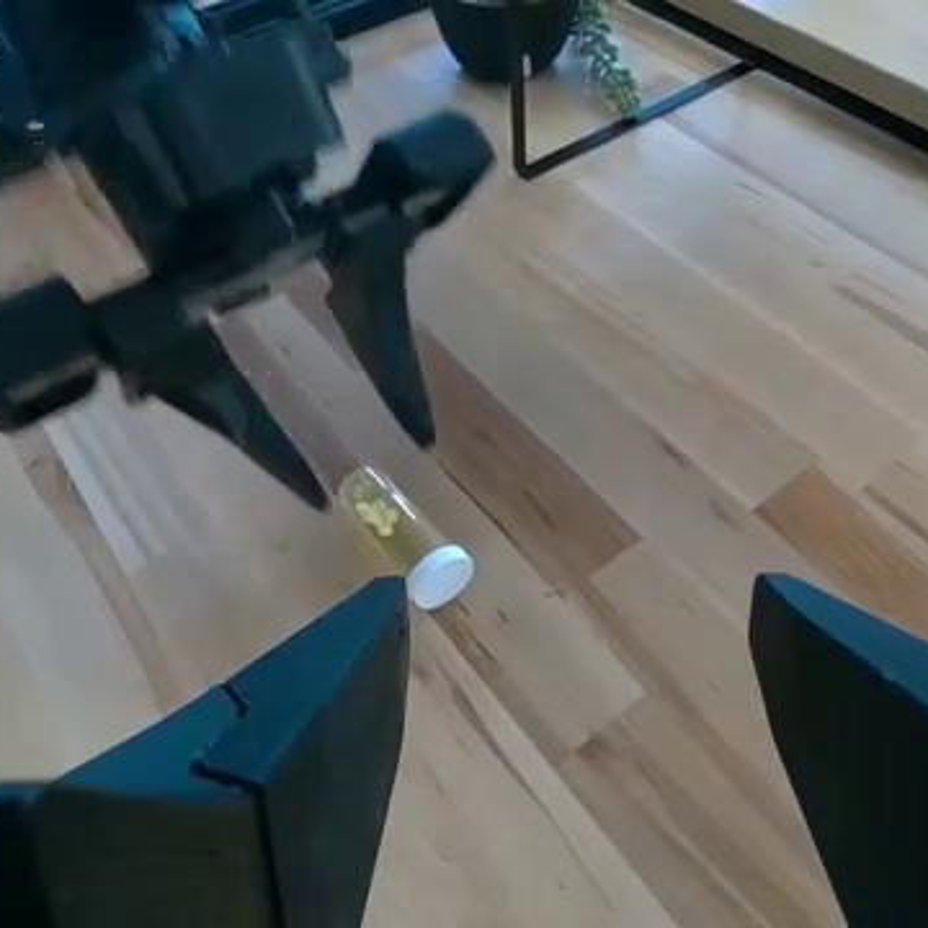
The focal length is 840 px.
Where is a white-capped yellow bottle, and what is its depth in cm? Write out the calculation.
Position in the image: (408, 545)
Edge pixels: (379, 560), (423, 516)
Size in pixels = sqrt((423 - 379)^2 + (560 - 516)^2) = 62 px
Real size: about 2.5 cm
Depth = focal length * real size / size in pixels = 840 * 2.5 / 62 = 33.9 cm
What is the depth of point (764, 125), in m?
0.53
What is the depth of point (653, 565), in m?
0.34
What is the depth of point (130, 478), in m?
0.37
